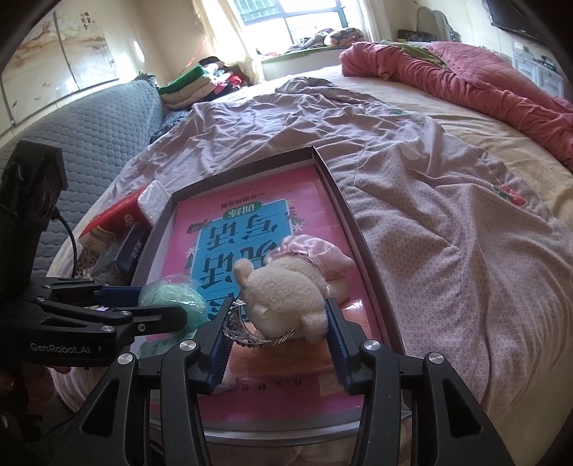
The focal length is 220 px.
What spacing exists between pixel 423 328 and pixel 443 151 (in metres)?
0.254

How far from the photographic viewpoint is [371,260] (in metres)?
0.140

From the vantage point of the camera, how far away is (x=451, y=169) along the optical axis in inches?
8.49

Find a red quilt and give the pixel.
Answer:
(483,82)

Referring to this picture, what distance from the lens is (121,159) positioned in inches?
35.92

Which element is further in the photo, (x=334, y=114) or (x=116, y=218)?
(x=334, y=114)

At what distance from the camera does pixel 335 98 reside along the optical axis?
521 mm

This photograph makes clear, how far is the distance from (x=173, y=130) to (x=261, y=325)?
0.802m

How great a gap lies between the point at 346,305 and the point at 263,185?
206 millimetres

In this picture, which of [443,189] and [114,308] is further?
[443,189]

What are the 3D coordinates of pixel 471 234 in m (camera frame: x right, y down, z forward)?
(0.158, -0.009, 0.134)

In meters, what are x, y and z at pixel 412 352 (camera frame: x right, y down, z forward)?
(0.090, 0.074, 0.121)

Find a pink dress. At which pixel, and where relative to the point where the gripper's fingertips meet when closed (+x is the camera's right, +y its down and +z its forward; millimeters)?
[317,254], offset (23, -30, 20)

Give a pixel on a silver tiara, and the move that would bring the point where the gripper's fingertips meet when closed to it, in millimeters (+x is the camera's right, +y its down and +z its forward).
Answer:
[248,335], offset (-18, 6, -31)

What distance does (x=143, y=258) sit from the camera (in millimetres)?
225

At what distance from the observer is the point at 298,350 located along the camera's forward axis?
0.128 m

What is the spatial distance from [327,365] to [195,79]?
2.095m

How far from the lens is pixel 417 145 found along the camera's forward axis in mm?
246

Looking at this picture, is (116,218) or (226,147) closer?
(116,218)

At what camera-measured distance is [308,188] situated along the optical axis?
26.4cm
